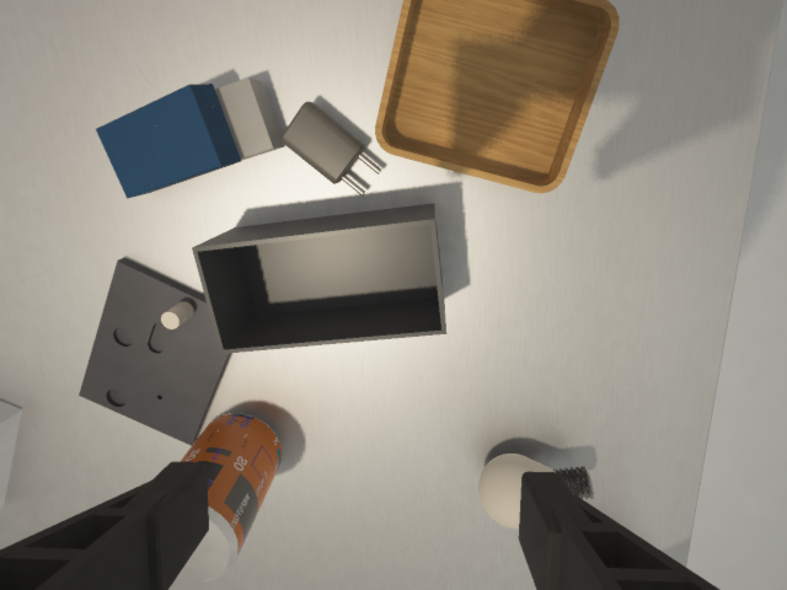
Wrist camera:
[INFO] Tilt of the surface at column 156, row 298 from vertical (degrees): 90 deg
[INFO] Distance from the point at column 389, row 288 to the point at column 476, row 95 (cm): 14.9 cm
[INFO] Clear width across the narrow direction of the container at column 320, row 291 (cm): 6.9 cm
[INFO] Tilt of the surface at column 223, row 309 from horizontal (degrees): 90 deg
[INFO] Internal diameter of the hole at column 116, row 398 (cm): 1.8 cm
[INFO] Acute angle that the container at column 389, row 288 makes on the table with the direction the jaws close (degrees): 8 deg
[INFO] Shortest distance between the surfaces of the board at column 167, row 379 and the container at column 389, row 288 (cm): 0.7 cm
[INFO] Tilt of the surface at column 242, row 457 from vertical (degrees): 0 deg
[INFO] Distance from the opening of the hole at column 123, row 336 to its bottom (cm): 0.4 cm
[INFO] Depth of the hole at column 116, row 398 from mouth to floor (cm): 0.5 cm
